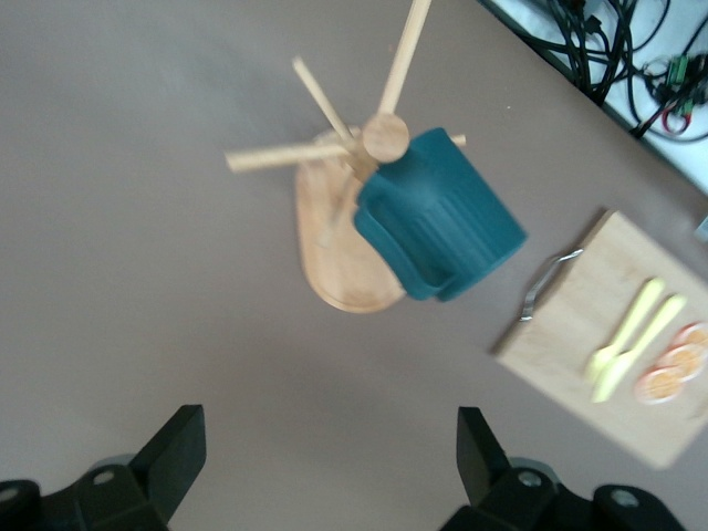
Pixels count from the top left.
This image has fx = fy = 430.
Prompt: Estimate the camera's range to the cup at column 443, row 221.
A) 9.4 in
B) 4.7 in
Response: A) 9.4 in

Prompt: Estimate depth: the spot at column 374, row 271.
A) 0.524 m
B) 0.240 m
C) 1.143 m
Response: A) 0.524 m

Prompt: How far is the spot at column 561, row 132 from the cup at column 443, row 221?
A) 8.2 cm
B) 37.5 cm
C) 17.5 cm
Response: B) 37.5 cm

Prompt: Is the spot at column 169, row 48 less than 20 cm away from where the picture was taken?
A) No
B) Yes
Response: A) No

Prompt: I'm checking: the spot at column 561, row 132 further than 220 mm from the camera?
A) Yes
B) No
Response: A) Yes

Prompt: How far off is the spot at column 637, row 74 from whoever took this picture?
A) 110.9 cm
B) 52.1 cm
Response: B) 52.1 cm

